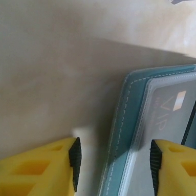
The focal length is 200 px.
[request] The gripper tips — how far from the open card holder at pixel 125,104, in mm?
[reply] about 27 millimetres
